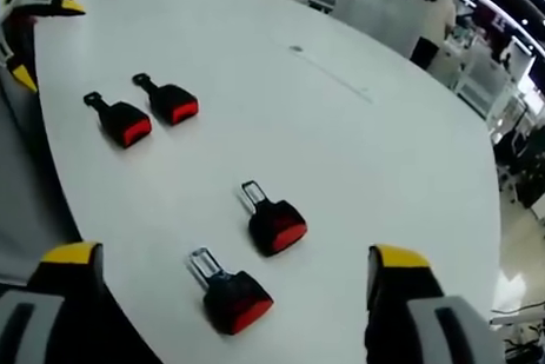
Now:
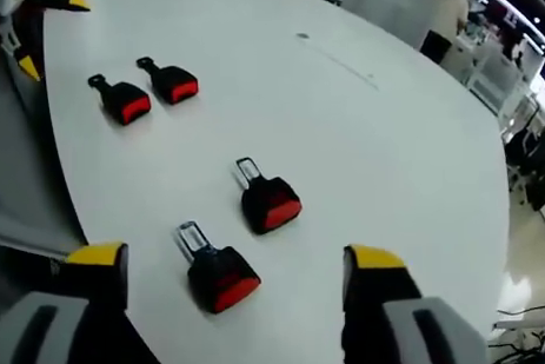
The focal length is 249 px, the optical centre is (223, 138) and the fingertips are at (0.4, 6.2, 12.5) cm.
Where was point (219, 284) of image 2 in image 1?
[234, 307]
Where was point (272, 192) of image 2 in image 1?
[279, 215]
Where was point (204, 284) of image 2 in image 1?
[220, 308]
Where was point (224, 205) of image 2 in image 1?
[232, 230]
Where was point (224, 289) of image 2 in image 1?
[239, 311]
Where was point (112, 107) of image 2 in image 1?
[112, 129]
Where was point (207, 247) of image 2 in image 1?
[220, 273]
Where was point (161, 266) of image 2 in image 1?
[177, 293]
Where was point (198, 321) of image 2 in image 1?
[216, 343]
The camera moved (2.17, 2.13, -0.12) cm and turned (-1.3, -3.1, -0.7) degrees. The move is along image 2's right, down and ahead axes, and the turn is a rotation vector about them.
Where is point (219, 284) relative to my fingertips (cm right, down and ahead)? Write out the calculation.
Same point in image 1: (234, 307)
Lens distortion: too large to triangulate
Estimated depth ≈ 17.2 cm
Right of the camera ≈ -0.4 cm
Down from the camera ≈ 11.4 cm
From the fingertips = (right, down, depth) − fingertips = (-0.4, 11.4, 17.2) − (0.4, 6.2, 12.5) = (-0.8, 5.2, 4.7) cm
Is that point where the fingertips would close? no
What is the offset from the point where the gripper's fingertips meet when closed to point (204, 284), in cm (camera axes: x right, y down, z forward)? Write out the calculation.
Same point in image 1: (220, 308)
Lens distortion: too large to triangulate
Estimated depth ≈ 17.7 cm
Right of the camera ≈ -1.6 cm
Down from the camera ≈ 11.8 cm
From the fingertips = (right, down, depth) − fingertips = (-1.6, 11.8, 17.7) − (0.4, 6.2, 12.5) = (-2.0, 5.6, 5.2) cm
Is that point where the fingertips would close? no
